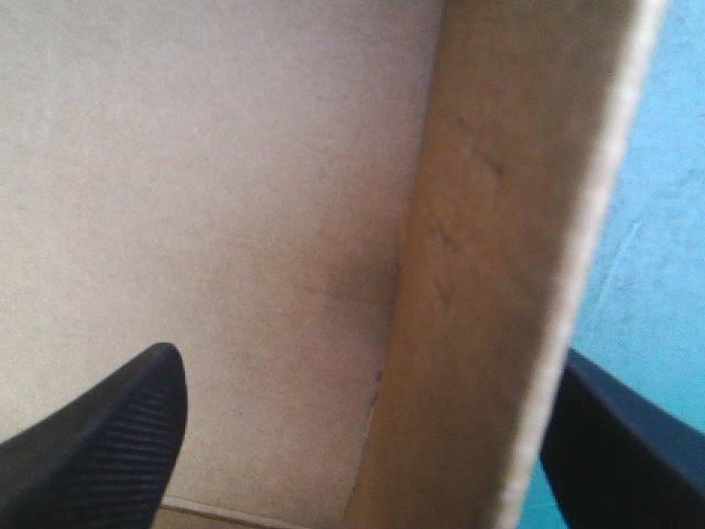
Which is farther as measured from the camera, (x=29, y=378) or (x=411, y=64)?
(x=29, y=378)

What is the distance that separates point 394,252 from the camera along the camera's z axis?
161mm

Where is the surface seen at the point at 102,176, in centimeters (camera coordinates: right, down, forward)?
(-7.4, -1.9, 16.4)

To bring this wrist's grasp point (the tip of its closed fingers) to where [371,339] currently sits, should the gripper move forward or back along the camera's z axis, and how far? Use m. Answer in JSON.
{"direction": "forward", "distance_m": 0.045}

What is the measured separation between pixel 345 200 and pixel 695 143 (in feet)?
0.316

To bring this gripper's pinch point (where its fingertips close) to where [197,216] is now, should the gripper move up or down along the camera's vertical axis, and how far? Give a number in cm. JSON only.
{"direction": "up", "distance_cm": 3.9}

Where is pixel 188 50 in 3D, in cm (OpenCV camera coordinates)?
(-4.6, -5.3, 15.5)

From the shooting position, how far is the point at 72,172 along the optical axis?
164mm

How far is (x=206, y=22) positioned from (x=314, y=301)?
8.6 cm

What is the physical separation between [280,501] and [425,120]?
0.132m

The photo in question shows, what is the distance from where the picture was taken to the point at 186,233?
16.5 cm

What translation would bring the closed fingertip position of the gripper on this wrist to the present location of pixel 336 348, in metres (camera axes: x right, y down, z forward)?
(-0.006, 0.002, 0.047)

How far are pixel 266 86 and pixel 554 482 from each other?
121mm

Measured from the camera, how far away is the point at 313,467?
0.178m

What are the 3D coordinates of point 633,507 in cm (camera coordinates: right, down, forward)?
(4.2, 4.0, 8.2)

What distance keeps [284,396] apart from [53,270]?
0.270ft

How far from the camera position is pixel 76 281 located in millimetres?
172

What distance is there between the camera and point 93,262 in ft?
0.557

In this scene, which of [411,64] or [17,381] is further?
[17,381]

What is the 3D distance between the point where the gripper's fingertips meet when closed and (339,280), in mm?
47

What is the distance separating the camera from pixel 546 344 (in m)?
0.080

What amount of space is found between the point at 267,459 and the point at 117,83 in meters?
0.125

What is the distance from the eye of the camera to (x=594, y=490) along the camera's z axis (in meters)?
0.095

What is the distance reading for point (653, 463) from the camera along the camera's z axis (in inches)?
3.04
